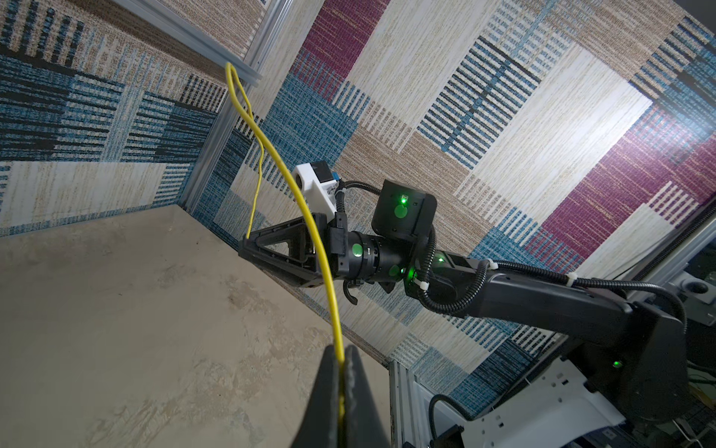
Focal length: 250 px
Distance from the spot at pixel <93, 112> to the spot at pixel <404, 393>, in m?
0.834 metres
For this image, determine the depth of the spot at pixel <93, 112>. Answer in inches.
16.0 inches
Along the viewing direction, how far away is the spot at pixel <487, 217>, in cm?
60.4 centimetres
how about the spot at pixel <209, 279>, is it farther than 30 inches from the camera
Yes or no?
no
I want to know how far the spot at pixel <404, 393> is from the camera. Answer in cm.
63.2 centimetres
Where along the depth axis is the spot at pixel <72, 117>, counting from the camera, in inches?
15.2 inches
